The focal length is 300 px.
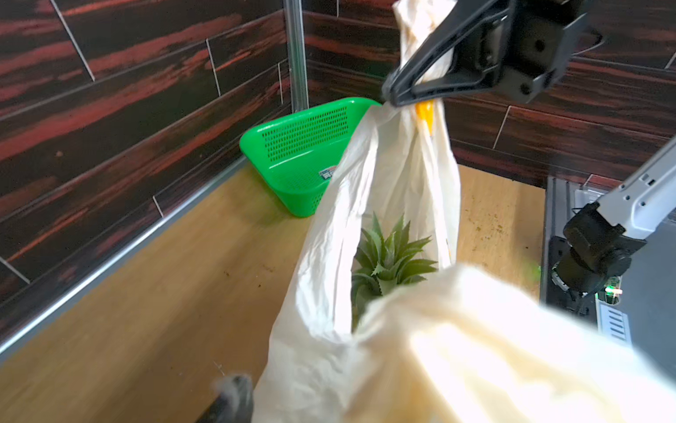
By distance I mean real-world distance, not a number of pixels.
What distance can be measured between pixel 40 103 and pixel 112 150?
0.360ft

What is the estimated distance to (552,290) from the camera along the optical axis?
19.60 inches

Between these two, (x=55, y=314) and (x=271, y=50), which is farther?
(x=271, y=50)

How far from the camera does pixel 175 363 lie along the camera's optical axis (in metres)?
0.431

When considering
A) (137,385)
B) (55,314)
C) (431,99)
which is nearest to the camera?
(431,99)

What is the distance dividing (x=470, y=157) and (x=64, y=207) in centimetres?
85.7

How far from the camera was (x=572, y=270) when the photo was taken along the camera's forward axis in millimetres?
472

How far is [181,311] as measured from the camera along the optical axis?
1.596 feet

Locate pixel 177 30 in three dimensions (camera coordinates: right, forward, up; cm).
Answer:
(-28.8, 55.3, 30.4)

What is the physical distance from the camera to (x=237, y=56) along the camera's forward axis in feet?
2.280

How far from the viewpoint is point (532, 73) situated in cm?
18.4

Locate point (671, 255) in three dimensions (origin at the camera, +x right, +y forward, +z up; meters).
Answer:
(0.654, 0.555, -0.081)

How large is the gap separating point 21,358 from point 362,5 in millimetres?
881

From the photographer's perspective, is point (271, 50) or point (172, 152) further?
point (271, 50)

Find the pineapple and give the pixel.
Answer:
(390, 259)

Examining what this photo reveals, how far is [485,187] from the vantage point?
70.2 cm

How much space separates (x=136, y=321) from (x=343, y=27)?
747 mm

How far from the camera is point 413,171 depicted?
215 mm
